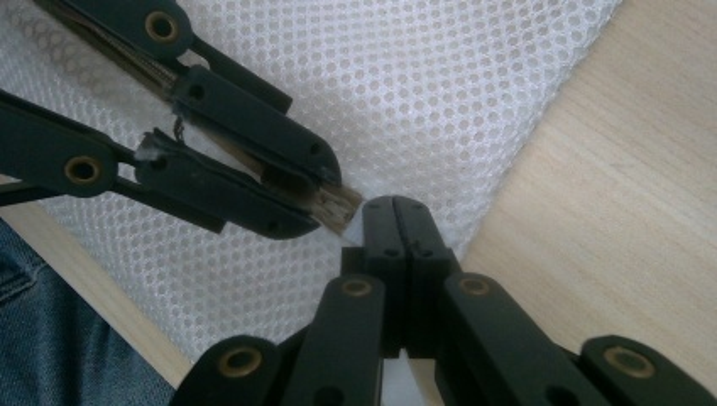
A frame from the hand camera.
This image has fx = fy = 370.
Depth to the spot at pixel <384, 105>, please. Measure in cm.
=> About 10.4 cm.
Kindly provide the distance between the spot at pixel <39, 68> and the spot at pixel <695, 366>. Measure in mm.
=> Best guess: 214 mm.
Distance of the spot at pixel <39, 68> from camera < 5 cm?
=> No
